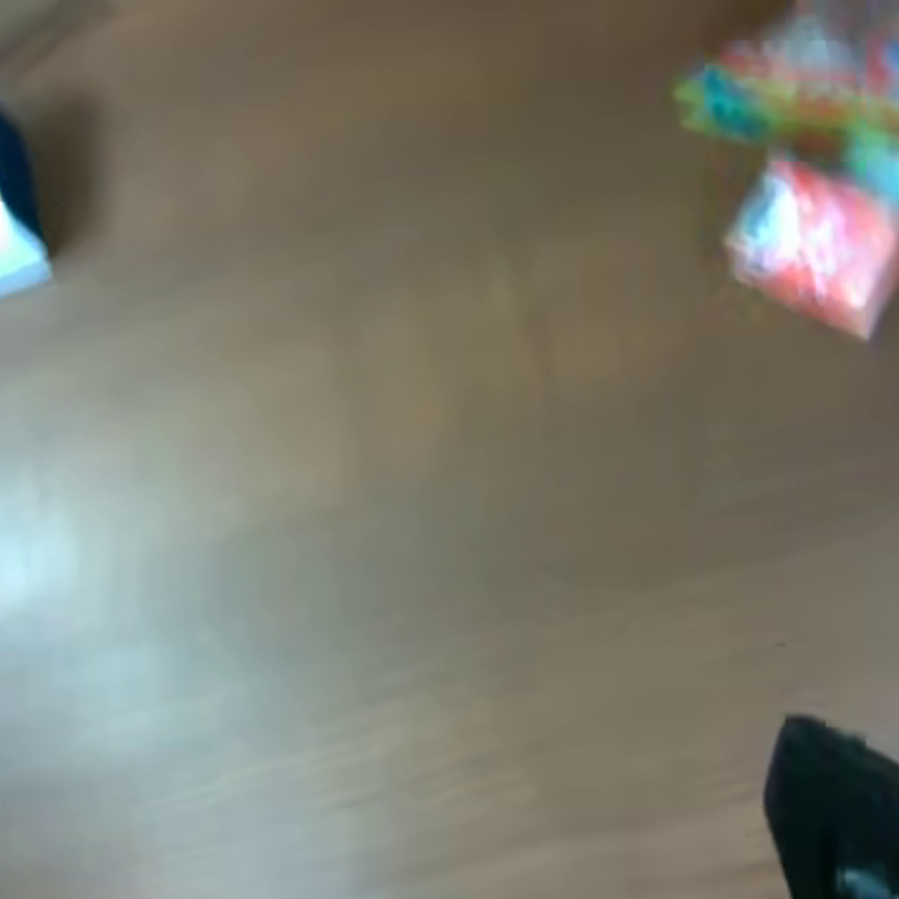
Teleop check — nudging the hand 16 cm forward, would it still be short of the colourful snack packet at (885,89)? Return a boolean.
True
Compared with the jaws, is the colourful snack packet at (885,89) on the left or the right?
Confirmed: right.
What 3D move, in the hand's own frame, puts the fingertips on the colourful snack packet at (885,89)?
You'd move 23.8 cm right, 6.8 cm up and 34.8 cm forward.
